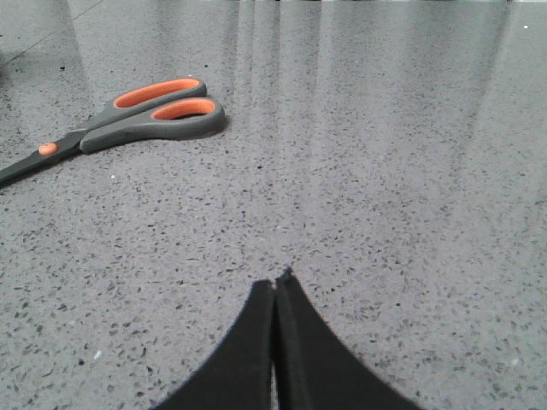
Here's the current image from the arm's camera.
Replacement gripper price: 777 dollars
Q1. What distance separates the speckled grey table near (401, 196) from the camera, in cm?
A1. 22.4

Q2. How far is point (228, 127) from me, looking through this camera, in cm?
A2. 28.8

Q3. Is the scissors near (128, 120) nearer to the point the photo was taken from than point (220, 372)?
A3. no

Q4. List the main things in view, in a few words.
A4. Scissors, a speckled tabletop, a dark gripper

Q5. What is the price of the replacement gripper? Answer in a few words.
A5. 777 dollars

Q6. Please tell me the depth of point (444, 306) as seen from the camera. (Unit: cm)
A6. 16.6

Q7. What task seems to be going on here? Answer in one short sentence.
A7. The gripper seems to be getting ready to pick up the scissors.

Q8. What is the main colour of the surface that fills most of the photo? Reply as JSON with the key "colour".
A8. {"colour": "grey"}

